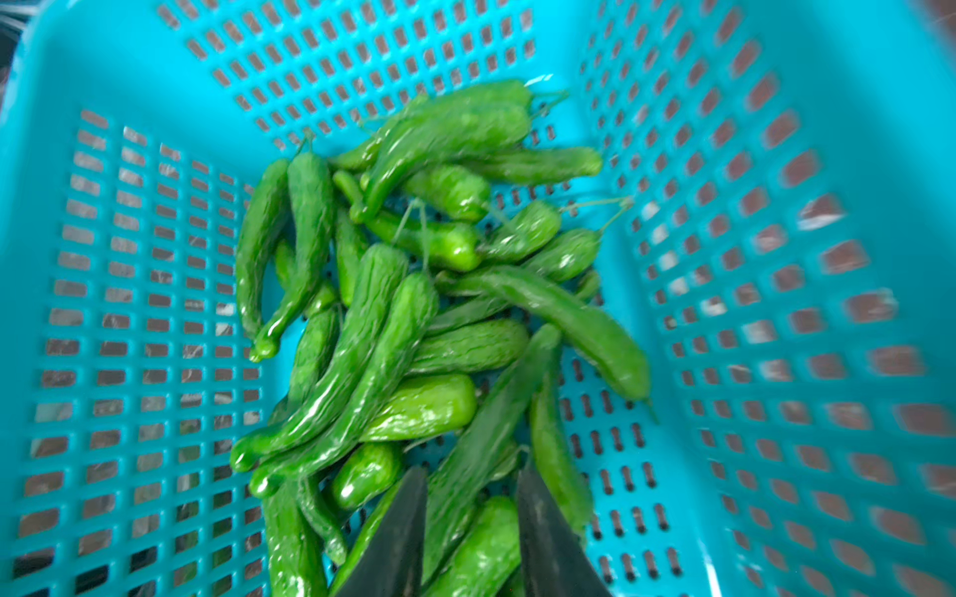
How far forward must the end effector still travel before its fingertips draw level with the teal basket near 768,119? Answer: 4 cm.
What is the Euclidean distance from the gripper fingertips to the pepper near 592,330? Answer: 8 cm.
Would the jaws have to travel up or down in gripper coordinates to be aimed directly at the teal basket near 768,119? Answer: Up.
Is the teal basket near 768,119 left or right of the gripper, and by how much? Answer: 8 cm to the right.
